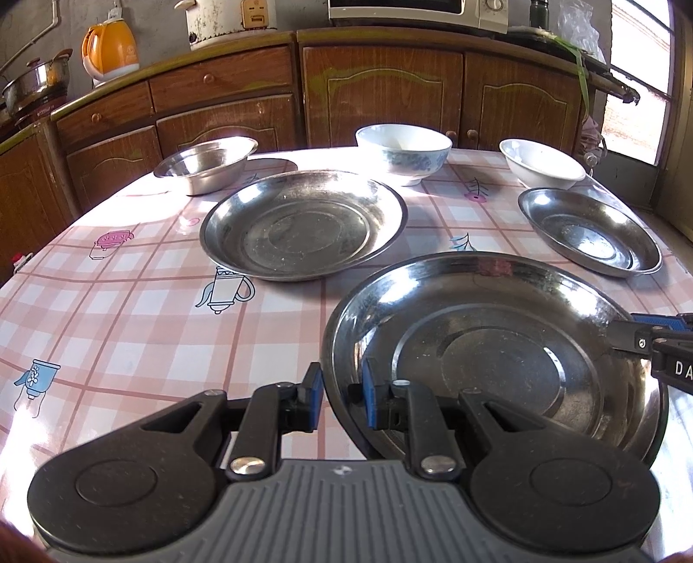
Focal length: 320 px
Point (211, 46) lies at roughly 0.537 meters from the camera.
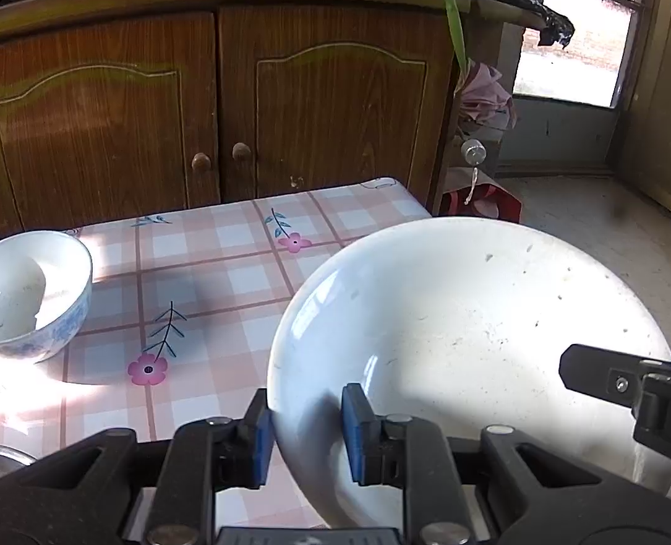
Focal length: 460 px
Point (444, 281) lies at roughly 0.196 meters from the camera.
